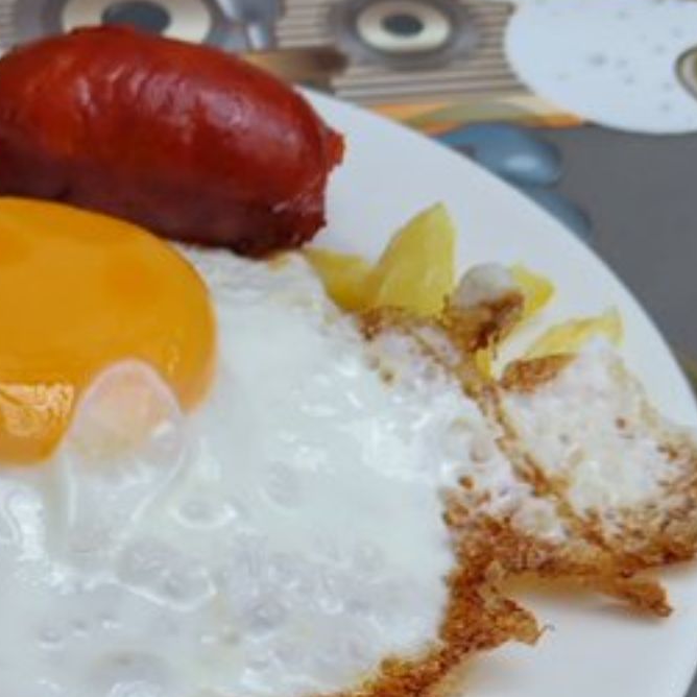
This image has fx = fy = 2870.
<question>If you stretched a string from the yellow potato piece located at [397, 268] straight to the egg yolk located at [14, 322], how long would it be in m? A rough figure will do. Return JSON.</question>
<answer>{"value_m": 0.06}</answer>
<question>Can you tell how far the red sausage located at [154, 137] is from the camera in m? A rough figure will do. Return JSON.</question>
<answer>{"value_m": 0.39}</answer>
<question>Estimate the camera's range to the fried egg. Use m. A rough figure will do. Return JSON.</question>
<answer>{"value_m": 0.35}</answer>
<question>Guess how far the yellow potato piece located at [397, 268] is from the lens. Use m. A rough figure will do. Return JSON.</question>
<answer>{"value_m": 0.39}</answer>
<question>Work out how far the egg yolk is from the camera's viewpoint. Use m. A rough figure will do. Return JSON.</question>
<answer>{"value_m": 0.35}</answer>
